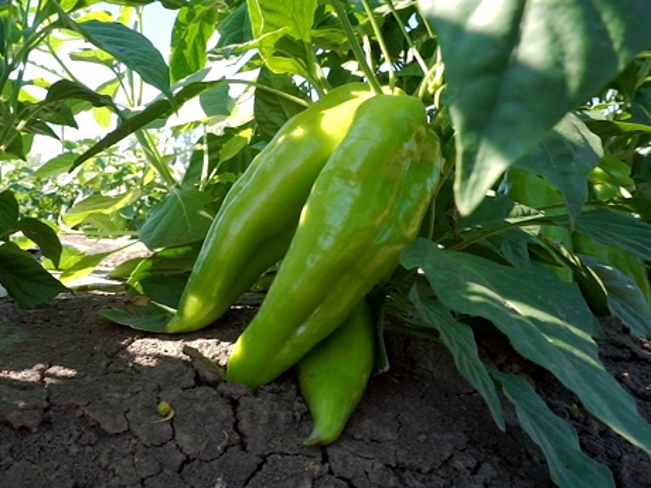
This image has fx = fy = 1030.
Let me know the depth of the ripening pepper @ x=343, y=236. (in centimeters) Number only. 43.3
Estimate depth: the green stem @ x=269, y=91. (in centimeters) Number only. 53.6
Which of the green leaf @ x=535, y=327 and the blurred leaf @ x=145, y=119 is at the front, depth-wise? green leaf
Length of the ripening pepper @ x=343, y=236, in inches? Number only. 5.6
